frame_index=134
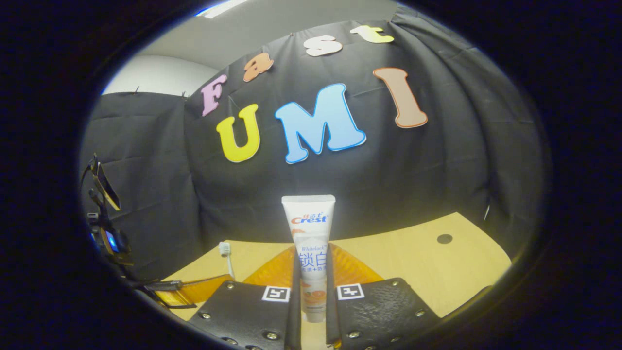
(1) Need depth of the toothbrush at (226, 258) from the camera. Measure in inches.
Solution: Around 19.2 in.
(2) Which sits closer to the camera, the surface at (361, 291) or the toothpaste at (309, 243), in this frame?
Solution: The surface at (361, 291).
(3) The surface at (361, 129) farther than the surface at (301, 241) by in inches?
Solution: Around 16.0 in.
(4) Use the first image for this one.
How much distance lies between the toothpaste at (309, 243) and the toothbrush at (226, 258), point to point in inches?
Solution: Around 22.8 in.
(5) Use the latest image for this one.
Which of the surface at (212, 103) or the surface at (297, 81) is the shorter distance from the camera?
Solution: The surface at (297, 81).
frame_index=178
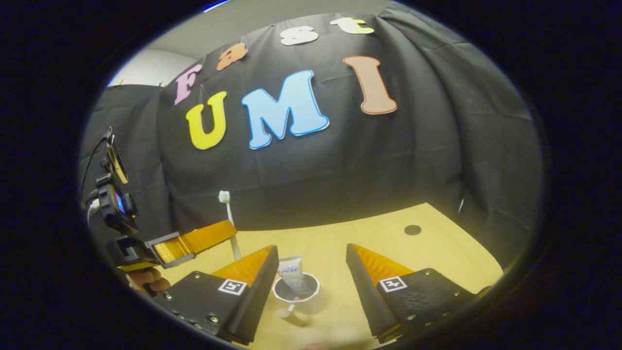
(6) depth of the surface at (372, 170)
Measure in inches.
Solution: Around 21.6 in.
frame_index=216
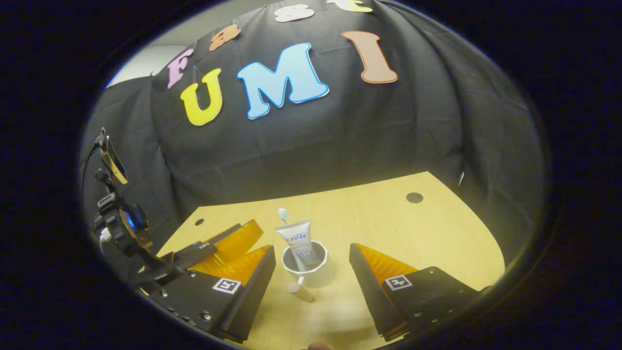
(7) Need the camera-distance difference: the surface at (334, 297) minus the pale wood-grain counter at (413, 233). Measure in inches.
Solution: Around -3.2 in.
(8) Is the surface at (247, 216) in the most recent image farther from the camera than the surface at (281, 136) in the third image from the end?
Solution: No.
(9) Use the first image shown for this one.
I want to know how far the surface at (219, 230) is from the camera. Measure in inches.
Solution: Around 30.5 in.
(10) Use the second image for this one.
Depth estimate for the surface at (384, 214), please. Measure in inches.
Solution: Around 19.2 in.
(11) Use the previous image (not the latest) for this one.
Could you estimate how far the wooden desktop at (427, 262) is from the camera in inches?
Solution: Around 8.9 in.
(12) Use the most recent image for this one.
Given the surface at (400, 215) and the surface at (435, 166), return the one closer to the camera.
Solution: The surface at (400, 215).
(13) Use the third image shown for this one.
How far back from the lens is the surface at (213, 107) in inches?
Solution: Around 21.5 in.
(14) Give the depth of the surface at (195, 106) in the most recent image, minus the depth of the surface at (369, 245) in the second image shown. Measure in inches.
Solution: 7.4 in.
